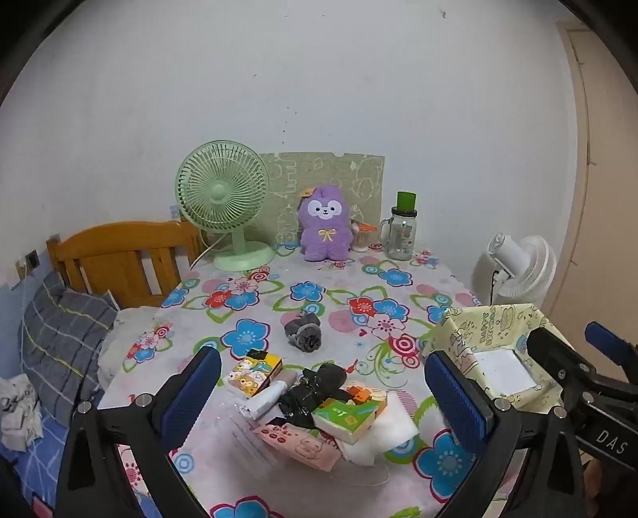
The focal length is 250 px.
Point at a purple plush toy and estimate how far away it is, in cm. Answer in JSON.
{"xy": [325, 222], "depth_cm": 63.2}
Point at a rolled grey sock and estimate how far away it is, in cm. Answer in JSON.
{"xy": [304, 337], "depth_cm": 35.3}
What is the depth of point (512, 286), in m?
0.68
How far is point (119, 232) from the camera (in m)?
0.66
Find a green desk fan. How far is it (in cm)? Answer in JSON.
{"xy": [223, 199], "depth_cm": 47.3}
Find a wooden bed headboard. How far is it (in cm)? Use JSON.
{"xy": [119, 259], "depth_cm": 70.1}
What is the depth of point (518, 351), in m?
0.31
